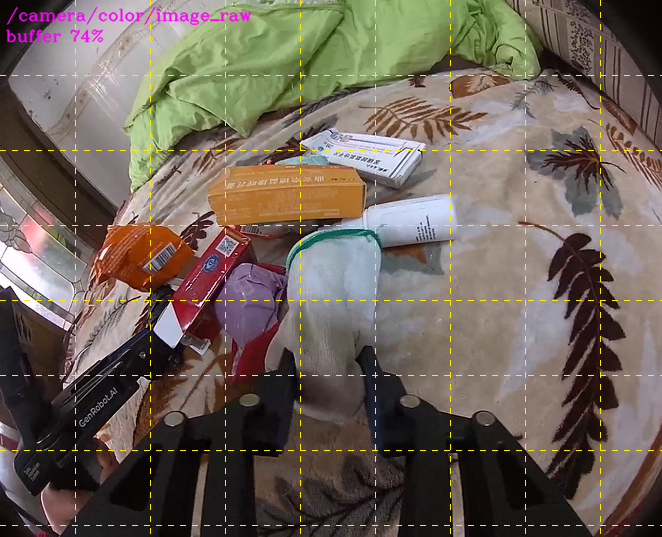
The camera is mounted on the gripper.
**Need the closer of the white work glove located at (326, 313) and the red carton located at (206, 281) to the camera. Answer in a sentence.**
Comparing how far the white work glove located at (326, 313) and the red carton located at (206, 281) are from the camera, the nearer is the white work glove.

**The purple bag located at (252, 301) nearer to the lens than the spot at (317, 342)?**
no

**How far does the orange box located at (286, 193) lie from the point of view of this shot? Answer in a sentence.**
Seen from the camera, the orange box located at (286, 193) lies at a depth of 6.0in.

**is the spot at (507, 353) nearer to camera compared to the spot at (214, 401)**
yes

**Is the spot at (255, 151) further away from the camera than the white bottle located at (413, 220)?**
yes

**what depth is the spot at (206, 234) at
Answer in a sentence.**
The z-distance from the camera to the spot at (206, 234) is 10.5in.

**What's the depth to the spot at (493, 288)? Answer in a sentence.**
The depth of the spot at (493, 288) is 5.0in.

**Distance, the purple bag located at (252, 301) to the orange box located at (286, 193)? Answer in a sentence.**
The distance separating the purple bag located at (252, 301) and the orange box located at (286, 193) is roughly 2.8in.

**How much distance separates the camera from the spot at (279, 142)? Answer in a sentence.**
The depth of the spot at (279, 142) is 12.7in.

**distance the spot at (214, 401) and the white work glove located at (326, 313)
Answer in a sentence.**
The straight-line distance between the spot at (214, 401) and the white work glove located at (326, 313) is 4.5in.

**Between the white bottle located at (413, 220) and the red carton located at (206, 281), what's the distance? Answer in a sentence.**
The distance of the white bottle located at (413, 220) from the red carton located at (206, 281) is about 5.3in.

